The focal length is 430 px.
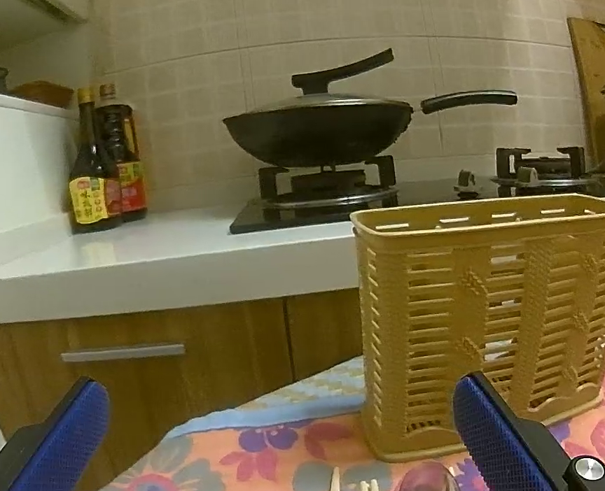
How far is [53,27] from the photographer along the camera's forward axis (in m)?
0.818

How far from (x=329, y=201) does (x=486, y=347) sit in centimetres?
41.6

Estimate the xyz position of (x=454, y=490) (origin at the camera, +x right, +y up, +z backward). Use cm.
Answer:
(8.8, -13.8, -20.5)

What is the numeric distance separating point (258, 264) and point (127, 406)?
228 millimetres

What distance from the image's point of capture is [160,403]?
0.431 metres

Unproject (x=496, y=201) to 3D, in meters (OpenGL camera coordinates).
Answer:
(0.138, 0.032, -0.282)

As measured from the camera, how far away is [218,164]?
3.139 feet

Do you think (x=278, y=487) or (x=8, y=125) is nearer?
(x=278, y=487)

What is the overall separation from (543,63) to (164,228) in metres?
1.033

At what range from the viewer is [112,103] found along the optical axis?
0.805 metres

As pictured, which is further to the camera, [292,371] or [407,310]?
[292,371]

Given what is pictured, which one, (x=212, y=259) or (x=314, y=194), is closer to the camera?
(x=212, y=259)

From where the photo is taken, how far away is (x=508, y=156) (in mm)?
727

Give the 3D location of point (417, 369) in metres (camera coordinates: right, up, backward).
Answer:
(0.065, -0.069, -0.229)

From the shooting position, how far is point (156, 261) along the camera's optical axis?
38.7 cm

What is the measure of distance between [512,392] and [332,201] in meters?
0.421

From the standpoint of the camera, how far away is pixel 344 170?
2.329 ft

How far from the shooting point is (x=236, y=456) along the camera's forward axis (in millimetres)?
259

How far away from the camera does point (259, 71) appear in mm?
927

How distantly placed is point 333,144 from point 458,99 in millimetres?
249

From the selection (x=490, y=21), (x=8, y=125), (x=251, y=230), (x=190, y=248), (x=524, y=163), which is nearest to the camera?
(x=190, y=248)

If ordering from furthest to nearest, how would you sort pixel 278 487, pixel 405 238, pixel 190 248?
pixel 190 248
pixel 278 487
pixel 405 238

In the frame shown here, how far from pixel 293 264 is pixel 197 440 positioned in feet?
0.594
